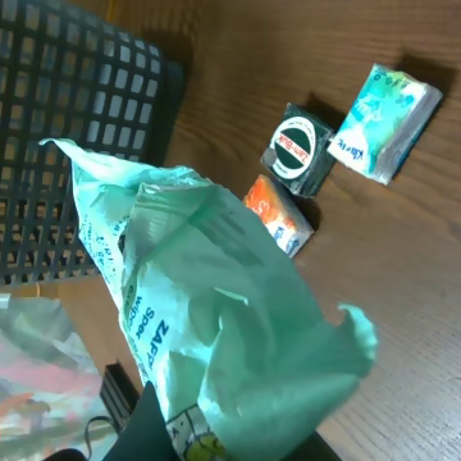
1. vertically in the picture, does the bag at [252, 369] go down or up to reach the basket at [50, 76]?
up
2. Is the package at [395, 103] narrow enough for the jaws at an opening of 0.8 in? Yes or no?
no
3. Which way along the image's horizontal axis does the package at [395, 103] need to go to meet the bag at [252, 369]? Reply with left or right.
left
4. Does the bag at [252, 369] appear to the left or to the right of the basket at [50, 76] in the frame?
right
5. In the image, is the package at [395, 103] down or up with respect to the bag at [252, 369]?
up
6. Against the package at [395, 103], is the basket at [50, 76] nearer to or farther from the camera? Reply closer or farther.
farther
